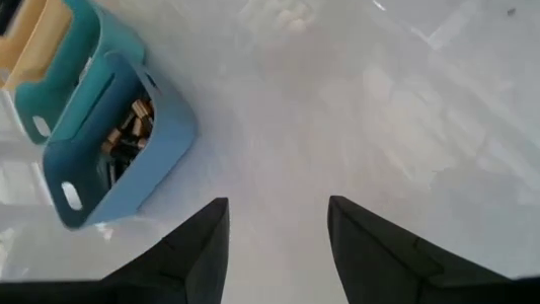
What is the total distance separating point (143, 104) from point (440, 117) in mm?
245

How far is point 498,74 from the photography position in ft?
0.65

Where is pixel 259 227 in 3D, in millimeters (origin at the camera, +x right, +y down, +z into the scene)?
(-8, 60, 260)

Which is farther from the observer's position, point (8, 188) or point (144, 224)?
point (8, 188)

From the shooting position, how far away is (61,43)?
0.36 meters

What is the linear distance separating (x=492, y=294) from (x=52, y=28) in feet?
1.42

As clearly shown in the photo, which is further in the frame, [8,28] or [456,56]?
[8,28]

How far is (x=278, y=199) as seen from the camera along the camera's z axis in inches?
10.05

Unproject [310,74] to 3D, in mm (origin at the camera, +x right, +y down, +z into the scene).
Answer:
(30, -58, 254)

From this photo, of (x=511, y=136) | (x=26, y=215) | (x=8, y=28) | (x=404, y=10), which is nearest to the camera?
(x=511, y=136)

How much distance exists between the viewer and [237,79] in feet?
0.94

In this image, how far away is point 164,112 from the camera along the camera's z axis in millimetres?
252

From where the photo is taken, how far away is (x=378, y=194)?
0.22 meters

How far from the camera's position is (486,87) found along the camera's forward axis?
0.20 m

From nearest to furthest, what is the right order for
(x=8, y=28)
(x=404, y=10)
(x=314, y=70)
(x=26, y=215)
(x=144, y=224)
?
1. (x=404, y=10)
2. (x=314, y=70)
3. (x=144, y=224)
4. (x=26, y=215)
5. (x=8, y=28)

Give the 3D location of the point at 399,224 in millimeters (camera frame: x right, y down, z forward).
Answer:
(82, 46, 213)

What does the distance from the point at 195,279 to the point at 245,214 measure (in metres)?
0.21

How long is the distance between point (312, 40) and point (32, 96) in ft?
1.07

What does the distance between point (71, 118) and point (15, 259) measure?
28.5cm

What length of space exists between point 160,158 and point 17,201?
1.109ft

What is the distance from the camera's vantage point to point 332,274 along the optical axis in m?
0.23

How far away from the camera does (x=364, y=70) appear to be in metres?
0.23

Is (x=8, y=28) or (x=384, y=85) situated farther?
(x=8, y=28)
